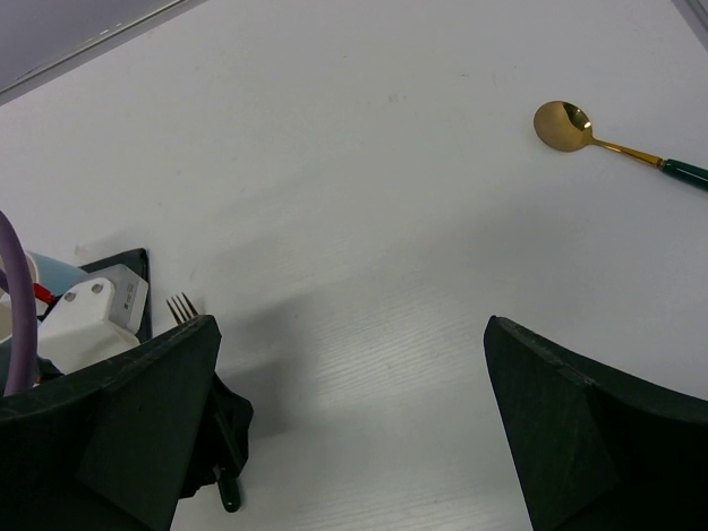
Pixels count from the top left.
Query: I want to know how far the spot at pixel [194, 515] is from the camera.
(A) 36.6 cm
(B) 75.4 cm
(C) 52.5 cm
Result: A
Query: i need the depth for the spot at pixel [303, 276]
(A) 39.5 cm
(B) 8.5 cm
(C) 18.3 cm
Result: A
Query: The spot at pixel [651, 30] and the spot at pixel [500, 171]: distance?
(A) 17.0 cm
(B) 23.9 cm
Result: A
Query: The spot at pixel [539, 41]: more than 90 cm from the lens or not?
(A) No
(B) Yes
Result: A
Query: How long would a straight line from the spot at pixel [194, 515] to the spot at pixel [539, 41] be?
(A) 30.8 cm
(B) 50.2 cm
Result: B
